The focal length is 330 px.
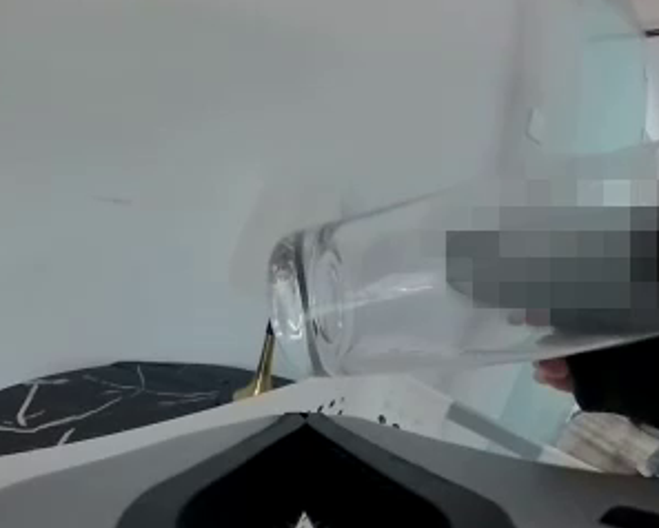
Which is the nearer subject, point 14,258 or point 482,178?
point 14,258

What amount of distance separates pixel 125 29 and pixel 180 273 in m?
0.427

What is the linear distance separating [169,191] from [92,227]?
0.143m

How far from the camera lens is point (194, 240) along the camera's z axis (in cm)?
55.4

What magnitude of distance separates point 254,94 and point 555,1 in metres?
1.138

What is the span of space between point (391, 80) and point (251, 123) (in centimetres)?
32.1

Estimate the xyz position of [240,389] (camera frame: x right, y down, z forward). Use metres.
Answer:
(-0.149, 0.217, 0.545)

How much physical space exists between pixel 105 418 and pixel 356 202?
1.928 feet

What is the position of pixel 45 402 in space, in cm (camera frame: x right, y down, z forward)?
(-40.9, 21.0, 37.5)

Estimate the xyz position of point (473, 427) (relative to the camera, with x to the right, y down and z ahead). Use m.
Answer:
(0.119, 0.134, 0.253)

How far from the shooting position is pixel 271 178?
590 mm

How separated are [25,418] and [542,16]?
157.4cm

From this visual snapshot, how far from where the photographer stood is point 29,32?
336 mm

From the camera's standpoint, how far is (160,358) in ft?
1.896

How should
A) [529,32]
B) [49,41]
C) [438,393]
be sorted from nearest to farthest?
[438,393] → [49,41] → [529,32]

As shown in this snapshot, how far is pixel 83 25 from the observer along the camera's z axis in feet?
1.229

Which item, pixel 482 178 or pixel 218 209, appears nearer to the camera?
pixel 218 209

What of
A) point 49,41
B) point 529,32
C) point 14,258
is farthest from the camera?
point 529,32

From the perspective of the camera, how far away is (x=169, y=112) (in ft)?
1.572

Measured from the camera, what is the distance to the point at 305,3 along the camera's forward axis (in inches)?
20.70

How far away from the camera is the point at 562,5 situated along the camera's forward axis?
2.845 feet

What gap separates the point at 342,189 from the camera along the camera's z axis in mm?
663

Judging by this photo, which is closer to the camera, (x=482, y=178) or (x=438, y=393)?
(x=438, y=393)
